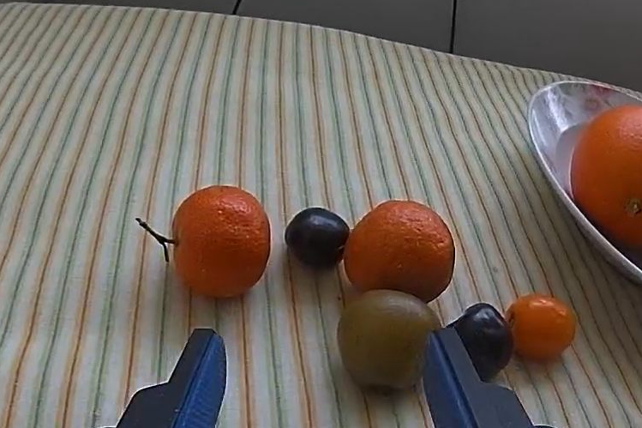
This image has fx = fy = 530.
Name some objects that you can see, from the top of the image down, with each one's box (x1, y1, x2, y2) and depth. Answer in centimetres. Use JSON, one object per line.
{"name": "dark purple round fruit", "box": [285, 208, 350, 269], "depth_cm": 18.7}
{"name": "green-brown round fruit", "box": [338, 290, 440, 389], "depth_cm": 15.2}
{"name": "dark purple round fruit", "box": [450, 303, 514, 381], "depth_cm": 16.3}

